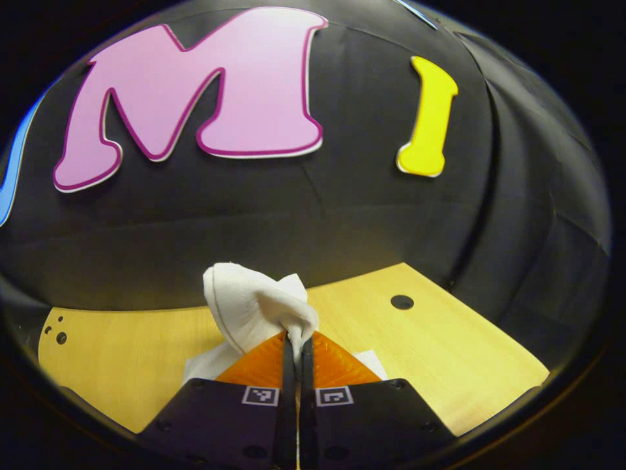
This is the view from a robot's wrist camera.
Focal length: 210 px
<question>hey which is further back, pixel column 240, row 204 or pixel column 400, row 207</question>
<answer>pixel column 400, row 207</answer>
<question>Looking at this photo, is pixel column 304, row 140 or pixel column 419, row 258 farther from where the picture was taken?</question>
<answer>pixel column 419, row 258</answer>
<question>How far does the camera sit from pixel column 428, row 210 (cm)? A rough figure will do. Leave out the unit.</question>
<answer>44</answer>
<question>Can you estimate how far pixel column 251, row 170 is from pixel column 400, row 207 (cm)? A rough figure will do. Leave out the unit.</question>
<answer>29</answer>
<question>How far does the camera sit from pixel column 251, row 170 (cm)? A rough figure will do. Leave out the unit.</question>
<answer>24</answer>
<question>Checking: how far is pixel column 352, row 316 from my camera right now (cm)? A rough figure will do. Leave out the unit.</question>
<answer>38</answer>
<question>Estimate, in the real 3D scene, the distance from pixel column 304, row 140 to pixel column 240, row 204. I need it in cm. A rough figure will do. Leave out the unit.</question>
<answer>13</answer>
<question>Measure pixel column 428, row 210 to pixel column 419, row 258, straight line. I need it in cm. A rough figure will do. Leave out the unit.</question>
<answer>20</answer>
